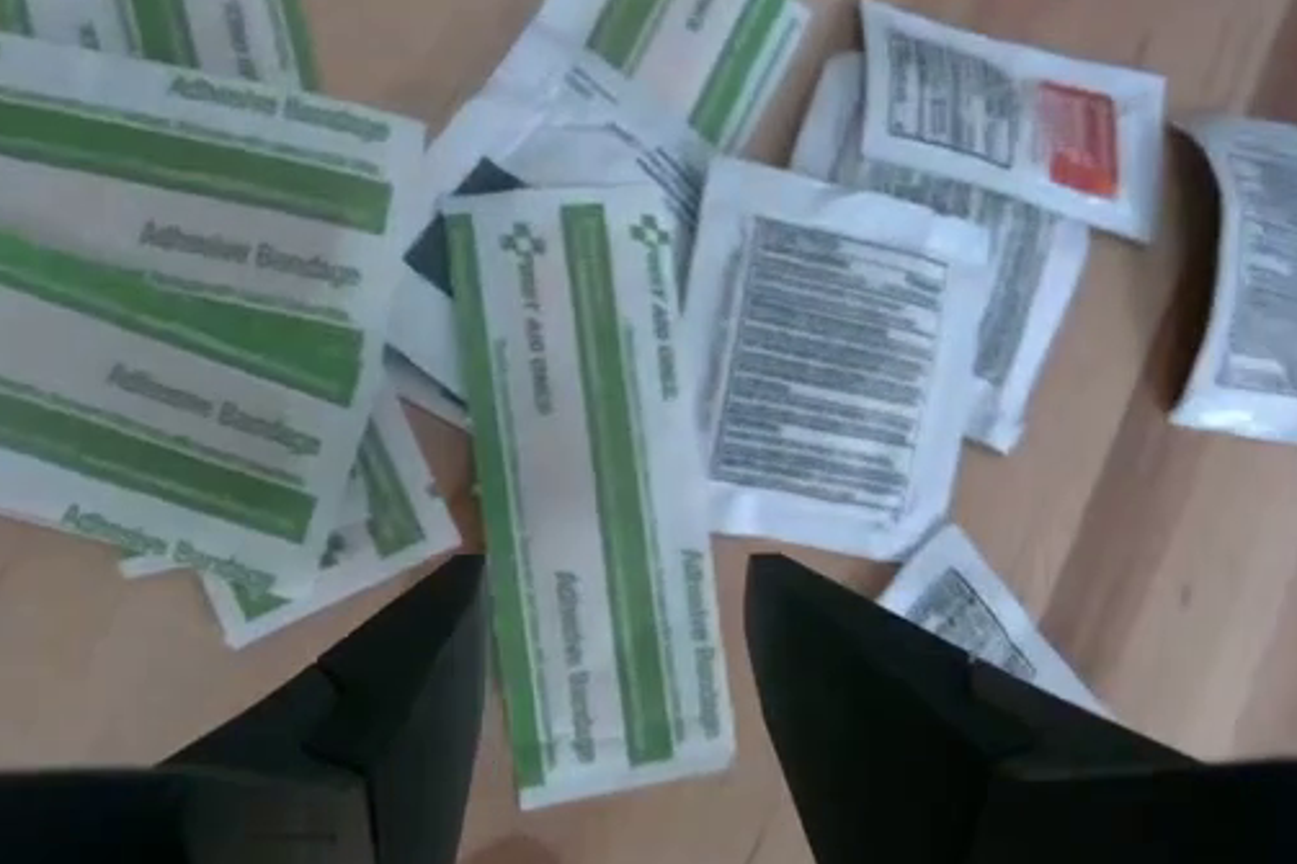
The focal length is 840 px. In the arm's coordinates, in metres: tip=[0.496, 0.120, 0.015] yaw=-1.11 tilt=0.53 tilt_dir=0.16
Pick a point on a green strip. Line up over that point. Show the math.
Green strip: at (607, 481)
Going straight down, the gripper lands at: (599, 578)
Gap right in the image ≈ 0.000 m
Gap up in the image ≈ 0.014 m
Image right, in the arm's axes = (cos(yaw), sin(yaw)) = (cos(-1.11), sin(-1.11)) = (0.445, -0.896)
Image up, in the arm's axes = (-sin(yaw), cos(yaw)) = (0.896, 0.445)
Move = gap right * image right + gap up * image up = 0.000 * (0.445, -0.896) + 0.014 * (0.896, 0.445) = (0.013, 0.006) m
New position = tip + move = (0.496, 0.120) + (0.013, 0.006) = (0.509, 0.126) m
Length of the move = sqrt(0.013^2 + 0.006^2) = 0.014 m
Lined up already (within 0.02 m)? 0.014 < 0.02, so yes
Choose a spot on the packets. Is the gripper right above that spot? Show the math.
Packets: at (354, 364)
Going straight down, the gripper lands at: (599, 578)
Gap right in the image ≈ -0.037 m
Gap up in the image ≈ 0.029 m
Image right, in the arm's axes = (cos(yaw), sin(yaw)) = (cos(-1.11), sin(-1.11)) = (0.445, -0.896)
Image up, in the arm's axes = (-sin(yaw), cos(yaw)) = (0.896, 0.445)
Move = gap right * image right + gap up * image up = -0.037 * (0.445, -0.896) + 0.029 * (0.896, 0.445) = (0.010, 0.046) m
New position = tip + move = (0.496, 0.120) + (0.010, 0.046) = (0.506, 0.166) m
Length of the move = sqrt(0.010^2 + 0.046^2) = 0.047 m
Lined up (within 0.02 m)? 0.047 >= 0.02, so no
